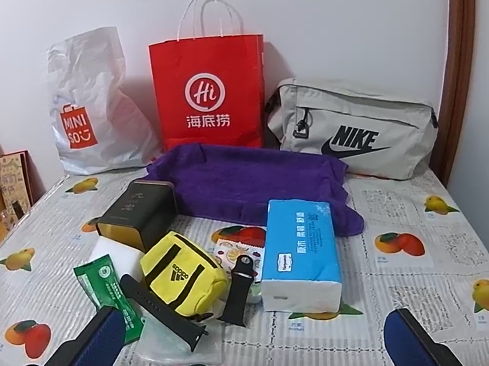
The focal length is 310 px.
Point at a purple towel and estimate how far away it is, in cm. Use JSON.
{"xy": [249, 180], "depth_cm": 58.8}
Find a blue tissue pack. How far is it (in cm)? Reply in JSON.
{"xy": [301, 254], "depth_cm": 33.9}
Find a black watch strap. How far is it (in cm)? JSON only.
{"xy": [162, 311], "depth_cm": 31.3}
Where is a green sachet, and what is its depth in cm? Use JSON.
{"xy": [108, 291], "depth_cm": 33.9}
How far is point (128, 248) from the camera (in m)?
0.371
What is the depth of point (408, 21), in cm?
56.1
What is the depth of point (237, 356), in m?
0.297
